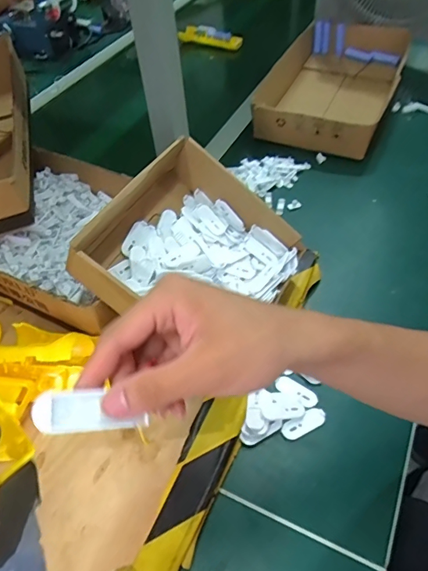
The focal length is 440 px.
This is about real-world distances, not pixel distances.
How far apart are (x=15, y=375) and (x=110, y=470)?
15.0 centimetres

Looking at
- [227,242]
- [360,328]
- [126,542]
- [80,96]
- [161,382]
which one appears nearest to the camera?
[161,382]

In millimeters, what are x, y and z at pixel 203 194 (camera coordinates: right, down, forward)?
(-14, -118, 575)

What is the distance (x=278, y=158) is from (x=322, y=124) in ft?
0.298

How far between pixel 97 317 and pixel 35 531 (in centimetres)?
28.4

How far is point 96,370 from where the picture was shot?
0.790 ft

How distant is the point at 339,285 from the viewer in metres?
0.602

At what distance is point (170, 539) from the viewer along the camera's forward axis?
0.396 metres

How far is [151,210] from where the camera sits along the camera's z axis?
0.548m

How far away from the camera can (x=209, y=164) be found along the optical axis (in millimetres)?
545

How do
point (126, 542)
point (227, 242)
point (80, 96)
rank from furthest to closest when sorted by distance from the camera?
point (80, 96) > point (227, 242) > point (126, 542)

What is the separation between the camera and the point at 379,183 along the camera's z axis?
0.744 meters

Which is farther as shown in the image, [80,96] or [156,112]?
[80,96]

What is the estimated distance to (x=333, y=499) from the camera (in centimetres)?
43.1

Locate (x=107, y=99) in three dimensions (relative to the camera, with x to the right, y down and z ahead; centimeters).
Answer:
(-26.3, -46.0, 109.5)

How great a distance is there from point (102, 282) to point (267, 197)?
37.1cm

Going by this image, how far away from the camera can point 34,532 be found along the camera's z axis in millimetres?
222

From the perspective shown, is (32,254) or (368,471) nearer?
(368,471)

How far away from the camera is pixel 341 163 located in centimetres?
79.0

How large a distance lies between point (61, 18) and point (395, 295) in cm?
106.4

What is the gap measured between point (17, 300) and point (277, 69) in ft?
2.585

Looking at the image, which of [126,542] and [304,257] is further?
[304,257]

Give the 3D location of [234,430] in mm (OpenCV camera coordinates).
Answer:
(21, 152, 464)
